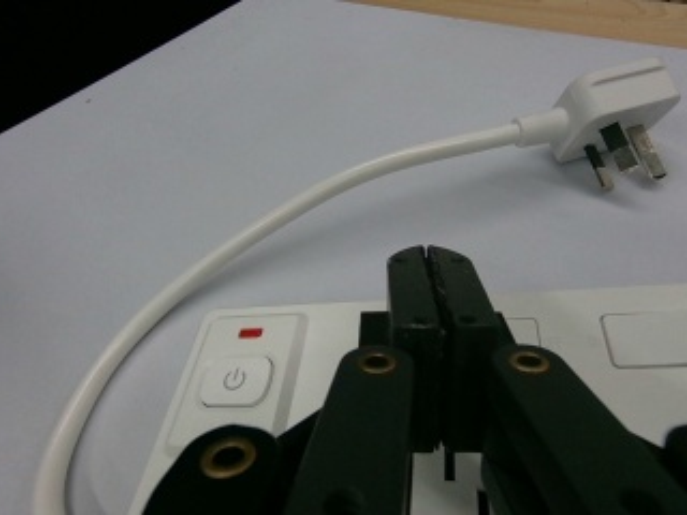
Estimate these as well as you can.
Prompt: Which has the larger depth value, the plug seen at (621, 112) or the spot at (424, 363)?
Response: Comparing the plug seen at (621, 112) with the spot at (424, 363), the object at greater depth is the plug seen at (621, 112).

Prompt: What distance is the strip seen at (685, 331) from the camera at, in mm?
Response: The distance between the lens and the strip seen at (685, 331) is 93 mm.

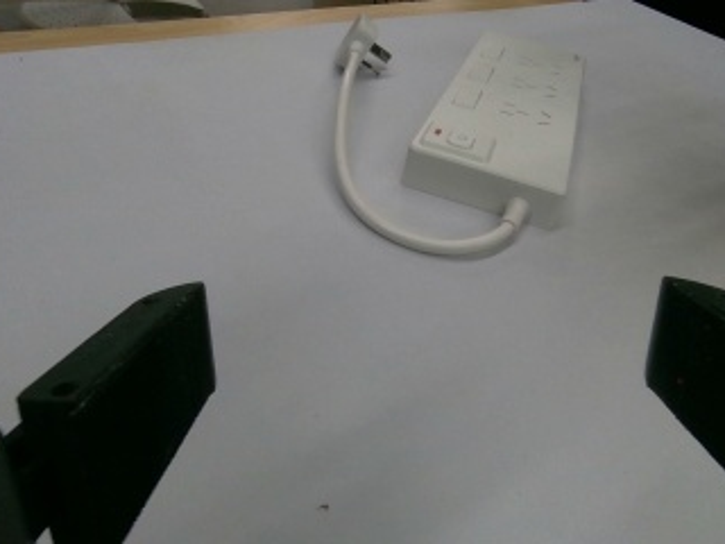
Prompt: Which has the larger depth value, the strip seen at (499, 119) or the spot at (465, 477)?
Response: Comparing the strip seen at (499, 119) with the spot at (465, 477), the object at greater depth is the strip seen at (499, 119).

Prompt: What distance is the spot at (1, 404) from the camera at, in mm?
Response: The distance between the lens and the spot at (1, 404) is 164 mm.

